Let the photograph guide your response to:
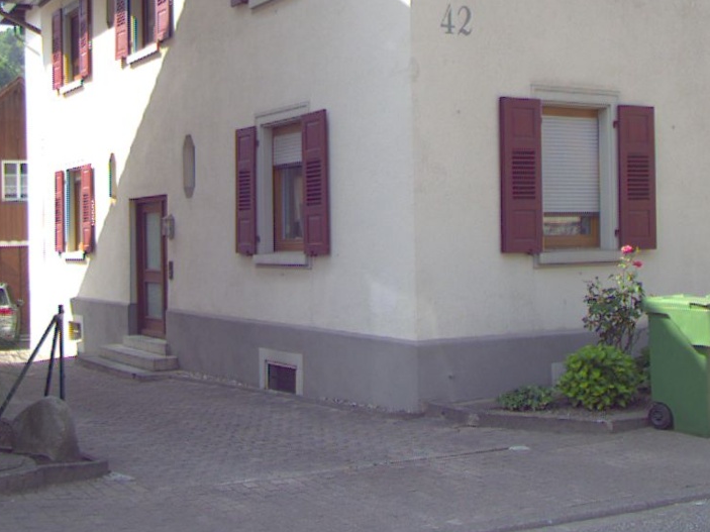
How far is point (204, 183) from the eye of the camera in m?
13.0

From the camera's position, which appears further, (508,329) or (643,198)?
(643,198)

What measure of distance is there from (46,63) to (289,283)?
9.61 m

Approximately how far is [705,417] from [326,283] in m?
3.93

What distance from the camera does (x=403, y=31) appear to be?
9405 millimetres

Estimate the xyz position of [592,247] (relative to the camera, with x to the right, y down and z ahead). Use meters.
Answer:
(2.46, -0.20, 10.78)

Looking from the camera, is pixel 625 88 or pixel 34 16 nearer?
pixel 625 88

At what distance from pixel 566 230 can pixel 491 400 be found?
4550 millimetres

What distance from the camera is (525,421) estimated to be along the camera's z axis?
8648mm

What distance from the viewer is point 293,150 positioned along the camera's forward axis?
11.2 meters

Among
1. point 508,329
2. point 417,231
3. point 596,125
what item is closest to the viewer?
point 417,231

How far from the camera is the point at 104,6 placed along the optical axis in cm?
1621

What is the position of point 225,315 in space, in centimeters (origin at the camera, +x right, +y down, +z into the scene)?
(-167, 60, 1259)

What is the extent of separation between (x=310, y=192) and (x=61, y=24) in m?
9.58

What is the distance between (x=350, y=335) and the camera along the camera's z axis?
1017 centimetres

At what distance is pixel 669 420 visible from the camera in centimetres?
844

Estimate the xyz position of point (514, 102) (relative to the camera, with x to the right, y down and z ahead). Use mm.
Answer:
(1568, -1570, 10081)

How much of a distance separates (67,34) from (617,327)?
39.1ft

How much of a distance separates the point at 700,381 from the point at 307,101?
4.86 m

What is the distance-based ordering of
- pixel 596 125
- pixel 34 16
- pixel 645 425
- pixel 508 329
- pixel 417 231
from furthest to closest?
pixel 34 16
pixel 596 125
pixel 508 329
pixel 417 231
pixel 645 425

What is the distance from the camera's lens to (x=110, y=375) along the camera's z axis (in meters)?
13.7

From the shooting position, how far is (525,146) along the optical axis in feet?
33.5

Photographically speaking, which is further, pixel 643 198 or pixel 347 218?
pixel 643 198
